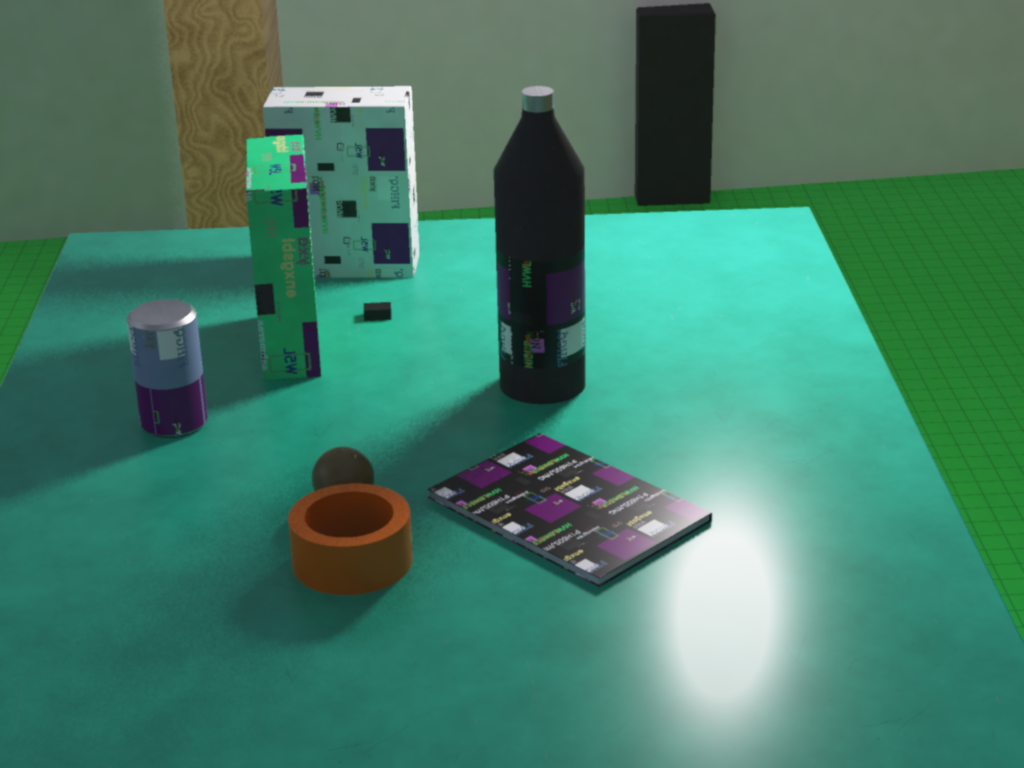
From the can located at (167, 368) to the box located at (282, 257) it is 0.17m.
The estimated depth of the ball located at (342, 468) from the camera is 1.64m.
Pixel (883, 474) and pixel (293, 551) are 0.55m apart.
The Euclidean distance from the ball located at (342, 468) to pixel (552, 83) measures 3.00m.
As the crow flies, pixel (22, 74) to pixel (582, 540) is 3.11m.
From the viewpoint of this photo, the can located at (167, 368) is 1.77m away.
